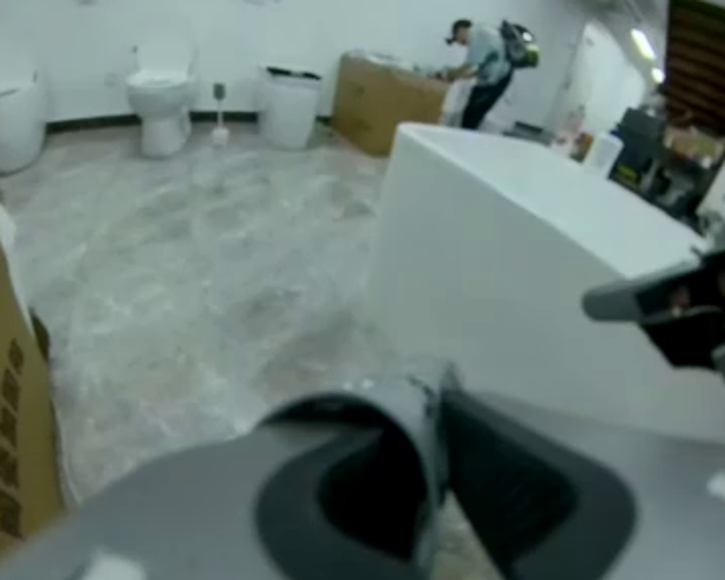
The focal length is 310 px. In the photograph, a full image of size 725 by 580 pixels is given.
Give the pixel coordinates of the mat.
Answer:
(422, 475)

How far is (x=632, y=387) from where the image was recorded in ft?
1.073

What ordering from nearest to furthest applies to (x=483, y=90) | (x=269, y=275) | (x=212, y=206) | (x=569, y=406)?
1. (x=569, y=406)
2. (x=269, y=275)
3. (x=212, y=206)
4. (x=483, y=90)

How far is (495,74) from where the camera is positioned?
2.041 m

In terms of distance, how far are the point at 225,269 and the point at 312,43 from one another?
7.070 feet

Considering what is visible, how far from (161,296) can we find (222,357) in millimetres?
308

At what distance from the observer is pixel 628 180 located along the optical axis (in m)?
2.326

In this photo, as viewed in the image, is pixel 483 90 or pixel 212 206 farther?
pixel 483 90

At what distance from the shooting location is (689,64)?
6.170ft

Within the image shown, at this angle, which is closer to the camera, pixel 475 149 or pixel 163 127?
pixel 475 149

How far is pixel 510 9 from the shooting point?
2341mm

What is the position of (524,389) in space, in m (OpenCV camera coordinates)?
(0.286, 0.192, 0.508)

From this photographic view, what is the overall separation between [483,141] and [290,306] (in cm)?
76.5

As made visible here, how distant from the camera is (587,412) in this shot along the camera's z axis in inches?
15.82

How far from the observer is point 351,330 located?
925mm

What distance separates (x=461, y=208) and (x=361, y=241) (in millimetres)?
771

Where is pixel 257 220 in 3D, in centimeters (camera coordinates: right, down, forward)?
(-44.4, -27.8, 127.2)

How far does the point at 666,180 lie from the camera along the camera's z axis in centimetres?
203.7
